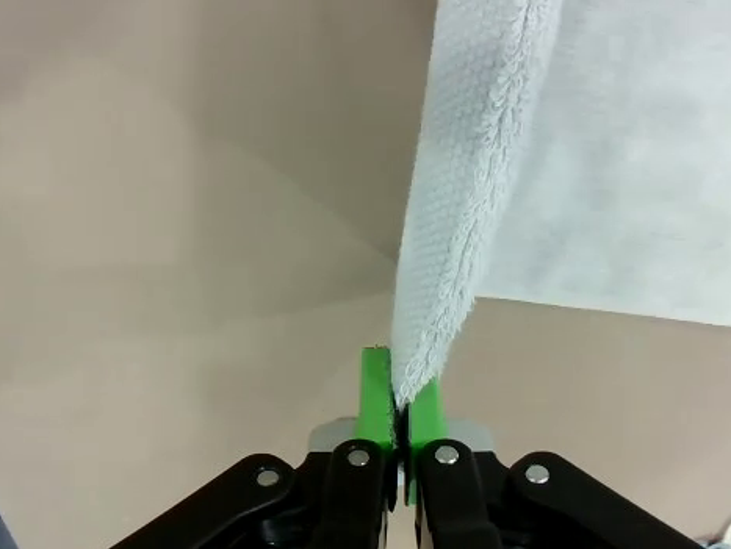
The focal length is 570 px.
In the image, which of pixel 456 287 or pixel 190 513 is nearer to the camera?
pixel 190 513

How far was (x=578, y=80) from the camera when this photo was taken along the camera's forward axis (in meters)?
0.193

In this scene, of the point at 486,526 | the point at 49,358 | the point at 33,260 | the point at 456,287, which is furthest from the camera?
the point at 49,358

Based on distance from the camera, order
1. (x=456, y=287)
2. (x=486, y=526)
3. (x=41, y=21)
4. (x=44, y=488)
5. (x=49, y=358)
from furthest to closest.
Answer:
(x=44, y=488) → (x=49, y=358) → (x=41, y=21) → (x=456, y=287) → (x=486, y=526)

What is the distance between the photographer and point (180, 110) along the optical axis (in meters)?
0.195

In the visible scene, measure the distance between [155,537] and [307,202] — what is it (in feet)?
0.489

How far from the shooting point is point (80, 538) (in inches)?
12.44

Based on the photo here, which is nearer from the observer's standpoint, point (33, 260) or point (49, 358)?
point (33, 260)

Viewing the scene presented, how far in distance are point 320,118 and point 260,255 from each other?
0.198 ft

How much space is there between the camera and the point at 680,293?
0.784 ft

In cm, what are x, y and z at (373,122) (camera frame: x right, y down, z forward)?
(0.3, -5.5, 20.0)

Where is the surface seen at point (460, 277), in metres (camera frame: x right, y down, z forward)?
(0.022, 0.001, 0.130)

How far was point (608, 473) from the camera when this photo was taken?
297mm

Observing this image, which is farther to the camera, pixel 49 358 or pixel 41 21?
pixel 49 358

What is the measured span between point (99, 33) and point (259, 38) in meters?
0.061

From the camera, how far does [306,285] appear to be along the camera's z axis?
23.1 cm

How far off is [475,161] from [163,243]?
14.5 cm

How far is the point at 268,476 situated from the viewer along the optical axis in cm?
10.0

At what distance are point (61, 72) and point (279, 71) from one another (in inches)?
3.37

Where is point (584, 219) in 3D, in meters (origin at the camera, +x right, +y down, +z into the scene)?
(0.090, -0.022, 0.220)

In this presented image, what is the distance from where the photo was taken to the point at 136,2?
17.5 cm

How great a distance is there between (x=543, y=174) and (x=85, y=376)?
227 mm

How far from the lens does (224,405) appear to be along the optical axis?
0.260 meters
